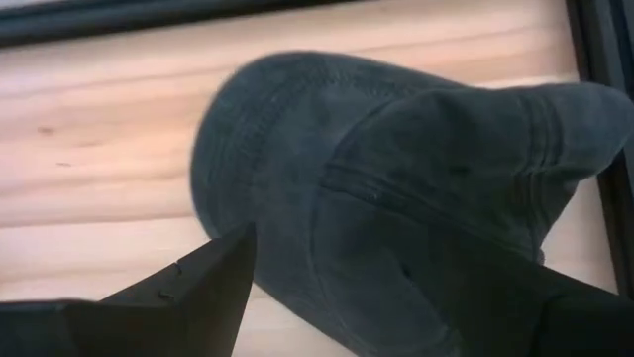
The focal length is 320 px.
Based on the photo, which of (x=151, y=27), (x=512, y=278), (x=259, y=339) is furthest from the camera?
(x=151, y=27)

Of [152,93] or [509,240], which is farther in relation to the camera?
[152,93]

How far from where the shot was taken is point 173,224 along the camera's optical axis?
0.680 feet

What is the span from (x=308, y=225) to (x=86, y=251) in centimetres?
15.6

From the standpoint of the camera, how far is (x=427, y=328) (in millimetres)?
160

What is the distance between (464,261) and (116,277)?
21.3 centimetres

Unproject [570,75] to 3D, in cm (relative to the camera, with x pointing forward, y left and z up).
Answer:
(18.9, -15.3, 6.3)

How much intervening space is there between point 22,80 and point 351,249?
10.45 inches

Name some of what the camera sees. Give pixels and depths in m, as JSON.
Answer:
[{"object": "hat", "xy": [416, 199], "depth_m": 0.159}]

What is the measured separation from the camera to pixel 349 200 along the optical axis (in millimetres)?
162

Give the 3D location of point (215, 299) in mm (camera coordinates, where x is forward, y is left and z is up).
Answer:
(72, 22, -27)

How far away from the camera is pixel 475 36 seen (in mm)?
199

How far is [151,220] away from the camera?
209mm

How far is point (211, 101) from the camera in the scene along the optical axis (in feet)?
0.702

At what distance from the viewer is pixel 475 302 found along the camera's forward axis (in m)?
0.081

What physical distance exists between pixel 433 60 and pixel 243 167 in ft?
0.442

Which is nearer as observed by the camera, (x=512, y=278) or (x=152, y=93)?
(x=512, y=278)

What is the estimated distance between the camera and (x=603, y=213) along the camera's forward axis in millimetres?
178
